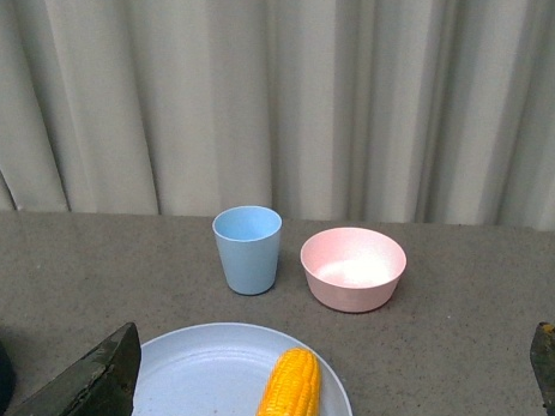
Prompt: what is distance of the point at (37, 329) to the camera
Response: ~20.4in.

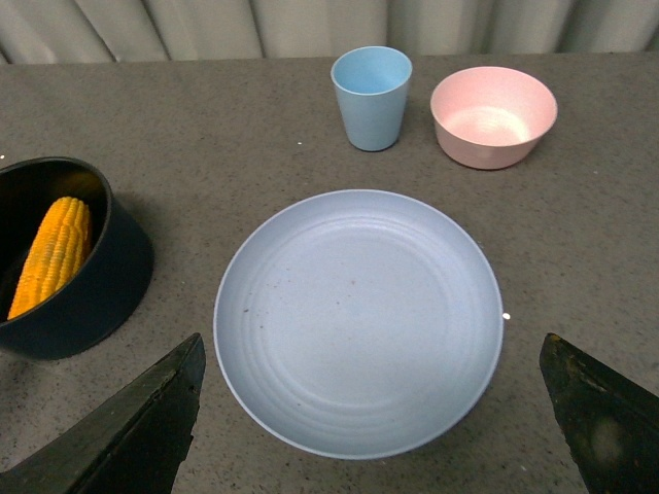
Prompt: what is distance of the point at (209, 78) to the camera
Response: ~22.0in.

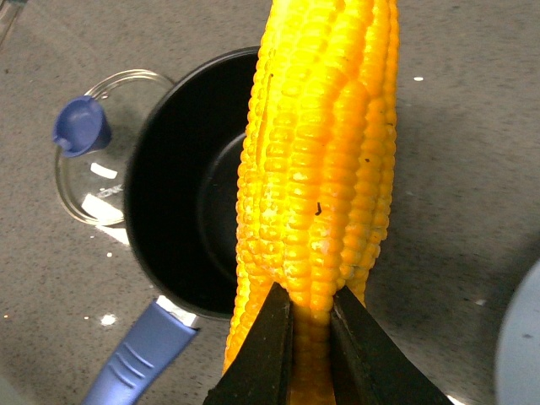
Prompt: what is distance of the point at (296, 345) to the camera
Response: ~3.4in.

